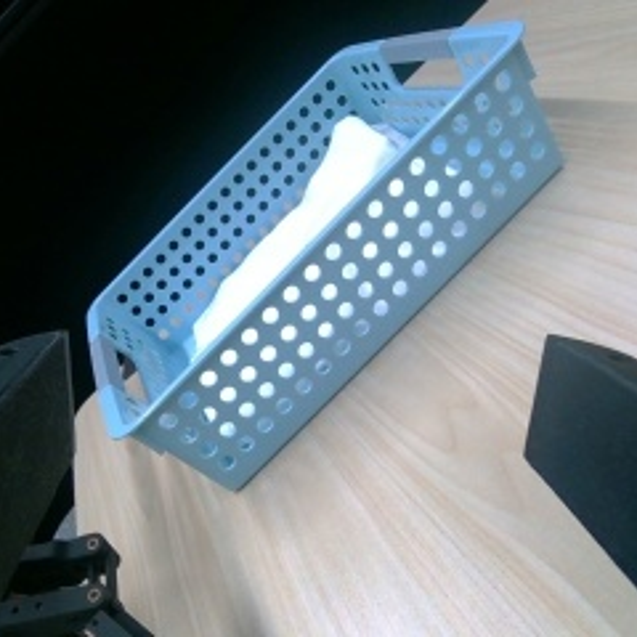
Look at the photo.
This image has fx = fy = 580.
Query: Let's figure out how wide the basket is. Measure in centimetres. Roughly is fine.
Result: Somewhere near 28cm.
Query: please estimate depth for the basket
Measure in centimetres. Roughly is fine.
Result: Estimated at 30cm.
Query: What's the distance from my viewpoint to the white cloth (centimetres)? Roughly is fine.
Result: 44cm or so.
